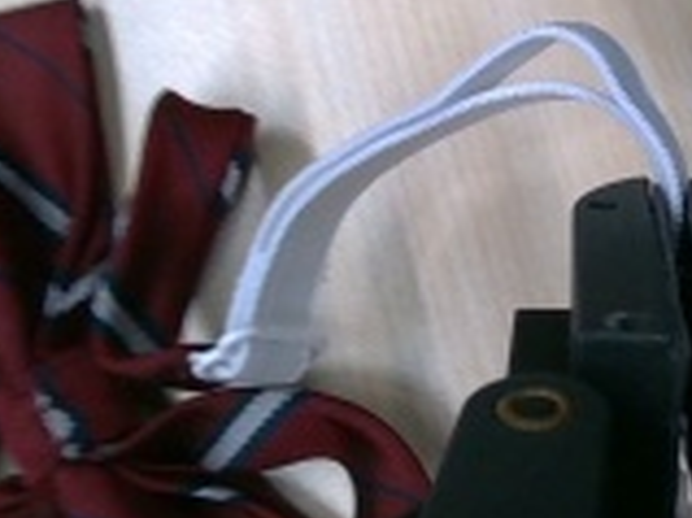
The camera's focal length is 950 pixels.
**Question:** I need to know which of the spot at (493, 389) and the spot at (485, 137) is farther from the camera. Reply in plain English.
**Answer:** The more distant is the spot at (485, 137).

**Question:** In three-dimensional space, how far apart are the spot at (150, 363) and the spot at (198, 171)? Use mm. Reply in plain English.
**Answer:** Around 30 mm, point to point.

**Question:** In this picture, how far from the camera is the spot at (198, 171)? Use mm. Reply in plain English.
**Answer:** It's 160 mm away.

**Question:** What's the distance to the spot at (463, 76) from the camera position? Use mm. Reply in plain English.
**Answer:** The camera is 149 mm from the spot at (463, 76).

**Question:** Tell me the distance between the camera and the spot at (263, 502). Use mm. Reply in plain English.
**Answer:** I'd estimate 155 mm.

